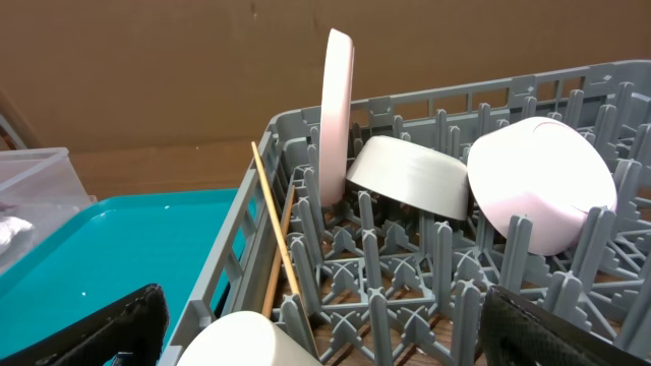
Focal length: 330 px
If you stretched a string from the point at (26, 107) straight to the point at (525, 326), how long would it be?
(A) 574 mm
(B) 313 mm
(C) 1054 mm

C

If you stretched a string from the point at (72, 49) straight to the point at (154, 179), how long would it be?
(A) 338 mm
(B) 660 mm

A

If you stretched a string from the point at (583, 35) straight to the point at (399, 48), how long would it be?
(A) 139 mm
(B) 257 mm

B

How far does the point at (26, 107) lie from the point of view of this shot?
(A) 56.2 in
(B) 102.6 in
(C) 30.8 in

C

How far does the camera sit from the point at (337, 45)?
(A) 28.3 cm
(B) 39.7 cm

A

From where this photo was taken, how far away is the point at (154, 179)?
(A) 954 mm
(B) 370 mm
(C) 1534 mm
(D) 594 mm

D

